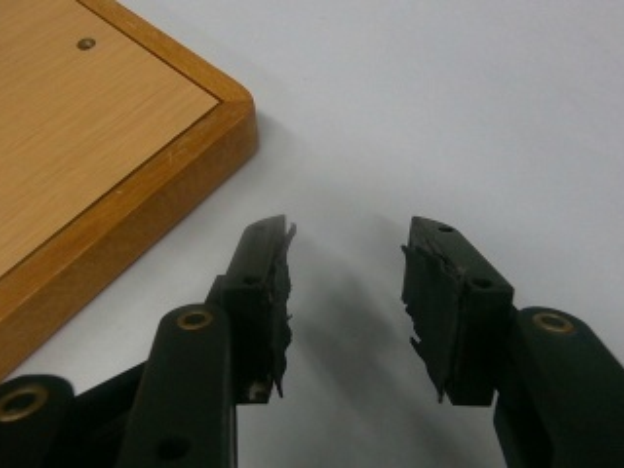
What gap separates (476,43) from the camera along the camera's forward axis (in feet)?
0.57

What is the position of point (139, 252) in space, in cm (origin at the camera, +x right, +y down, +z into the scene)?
(-5.2, 0.6, 12.6)

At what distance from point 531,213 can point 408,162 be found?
0.140 feet

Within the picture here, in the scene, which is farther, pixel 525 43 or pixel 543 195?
pixel 525 43

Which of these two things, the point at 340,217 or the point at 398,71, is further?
the point at 398,71

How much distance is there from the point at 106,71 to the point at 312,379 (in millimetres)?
117

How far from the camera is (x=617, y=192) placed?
0.469 feet

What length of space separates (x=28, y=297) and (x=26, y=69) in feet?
0.27

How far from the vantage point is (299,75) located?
164mm

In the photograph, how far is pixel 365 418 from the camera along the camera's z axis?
0.11 m

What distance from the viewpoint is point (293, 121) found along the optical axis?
15.3cm

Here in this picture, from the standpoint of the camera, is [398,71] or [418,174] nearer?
[418,174]

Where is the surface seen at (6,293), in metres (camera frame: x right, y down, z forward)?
(-0.076, 0.015, 0.104)

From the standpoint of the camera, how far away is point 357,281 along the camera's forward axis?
4.94 inches

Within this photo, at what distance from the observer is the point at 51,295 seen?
0.11 m

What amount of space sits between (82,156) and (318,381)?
3.64 inches

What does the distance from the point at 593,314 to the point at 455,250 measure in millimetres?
71

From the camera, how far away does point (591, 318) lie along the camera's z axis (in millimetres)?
122

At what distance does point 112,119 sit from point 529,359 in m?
0.13

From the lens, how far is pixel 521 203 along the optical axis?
0.14 meters

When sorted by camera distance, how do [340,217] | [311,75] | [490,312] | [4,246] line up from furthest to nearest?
[311,75] > [340,217] > [4,246] > [490,312]

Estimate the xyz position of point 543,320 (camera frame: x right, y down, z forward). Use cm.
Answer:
(3.8, 1.4, 7.0)

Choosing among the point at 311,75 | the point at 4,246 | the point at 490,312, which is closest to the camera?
the point at 490,312
